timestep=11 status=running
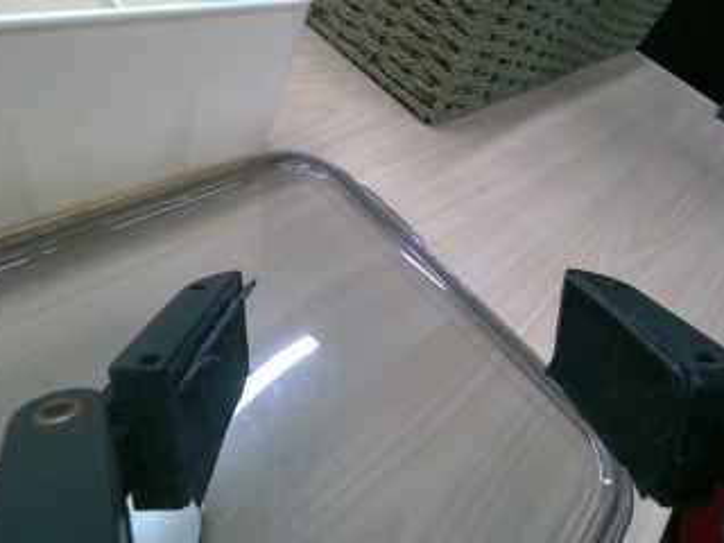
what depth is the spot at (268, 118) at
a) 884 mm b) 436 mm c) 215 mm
c
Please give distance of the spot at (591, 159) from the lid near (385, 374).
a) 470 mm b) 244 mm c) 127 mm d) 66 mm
b
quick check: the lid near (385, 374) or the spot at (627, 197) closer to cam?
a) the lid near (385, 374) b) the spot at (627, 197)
a
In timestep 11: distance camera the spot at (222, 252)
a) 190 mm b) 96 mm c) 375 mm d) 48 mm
a
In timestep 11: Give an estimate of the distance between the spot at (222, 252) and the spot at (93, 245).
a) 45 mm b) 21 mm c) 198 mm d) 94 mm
a
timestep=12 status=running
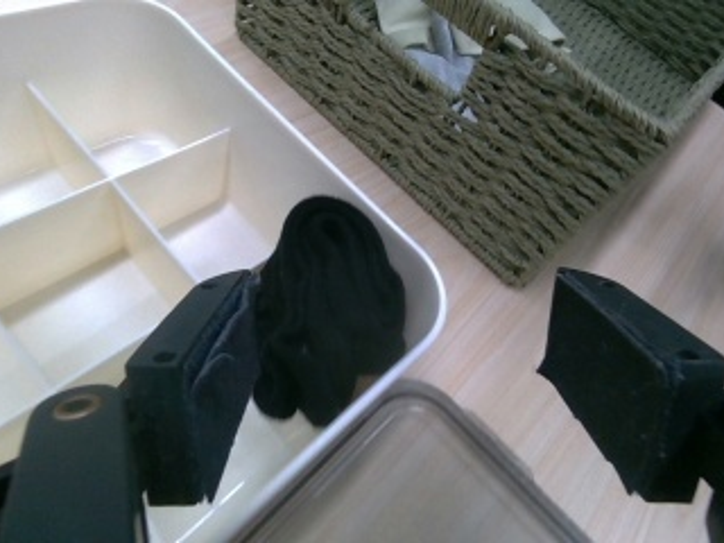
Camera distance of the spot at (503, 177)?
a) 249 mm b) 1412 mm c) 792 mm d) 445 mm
a
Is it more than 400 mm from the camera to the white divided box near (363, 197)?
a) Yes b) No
b
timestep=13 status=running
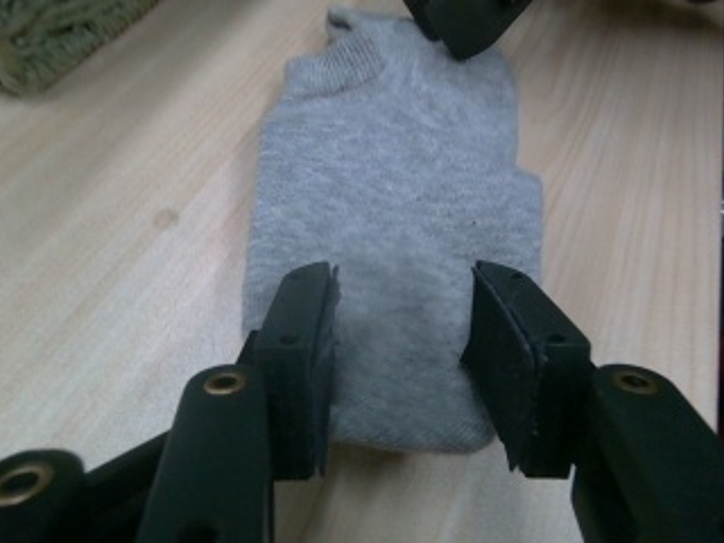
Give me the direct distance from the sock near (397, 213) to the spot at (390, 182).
11 mm
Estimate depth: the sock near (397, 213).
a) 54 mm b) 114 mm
b
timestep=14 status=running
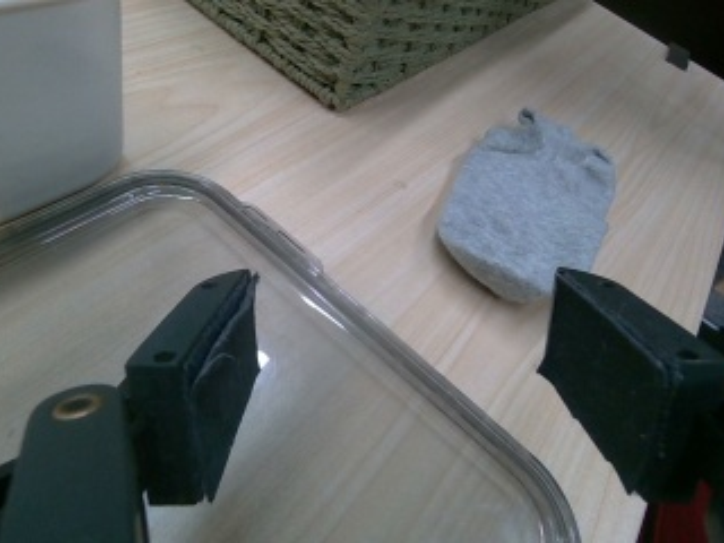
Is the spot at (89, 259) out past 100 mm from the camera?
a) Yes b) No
a
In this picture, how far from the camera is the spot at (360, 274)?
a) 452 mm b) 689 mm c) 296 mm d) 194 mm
d
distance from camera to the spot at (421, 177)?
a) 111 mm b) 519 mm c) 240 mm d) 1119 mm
c
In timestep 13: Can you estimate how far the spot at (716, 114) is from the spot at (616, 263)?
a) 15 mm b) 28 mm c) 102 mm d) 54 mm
c
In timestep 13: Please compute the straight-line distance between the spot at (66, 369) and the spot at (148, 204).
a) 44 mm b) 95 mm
a
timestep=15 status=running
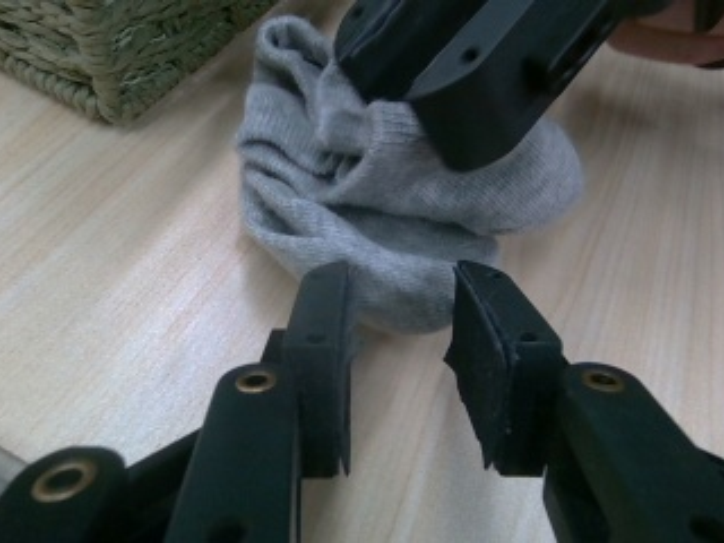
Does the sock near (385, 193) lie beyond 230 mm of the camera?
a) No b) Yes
a
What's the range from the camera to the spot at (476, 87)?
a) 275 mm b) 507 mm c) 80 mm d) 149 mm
c
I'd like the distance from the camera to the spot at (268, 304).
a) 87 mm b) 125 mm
b
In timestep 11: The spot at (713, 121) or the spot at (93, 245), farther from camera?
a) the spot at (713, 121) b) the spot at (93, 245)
a
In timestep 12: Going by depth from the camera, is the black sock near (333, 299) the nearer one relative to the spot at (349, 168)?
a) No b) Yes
b
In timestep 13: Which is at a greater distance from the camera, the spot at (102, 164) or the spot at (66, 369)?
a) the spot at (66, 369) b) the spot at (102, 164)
b
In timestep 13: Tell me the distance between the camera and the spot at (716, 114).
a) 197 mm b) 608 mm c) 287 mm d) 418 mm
a
